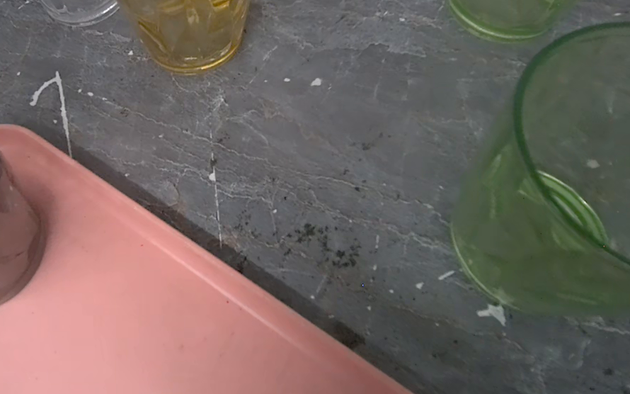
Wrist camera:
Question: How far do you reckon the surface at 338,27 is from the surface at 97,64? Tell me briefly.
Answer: Approximately 146 millimeters.

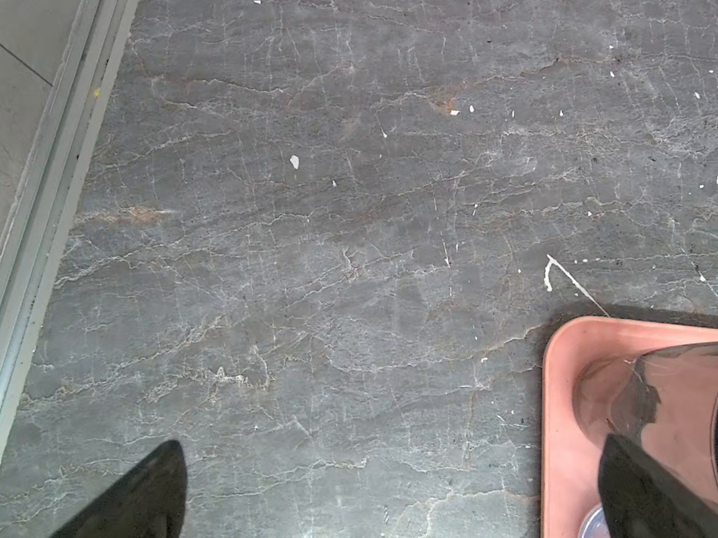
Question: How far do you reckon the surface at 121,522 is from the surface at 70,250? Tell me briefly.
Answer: Approximately 288 millimeters.

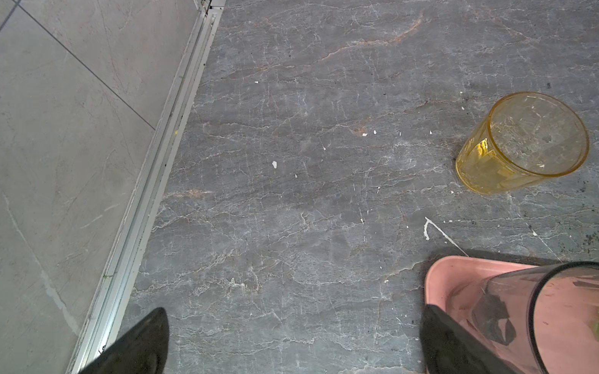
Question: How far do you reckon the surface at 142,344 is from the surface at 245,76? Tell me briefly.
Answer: Approximately 386 millimeters.

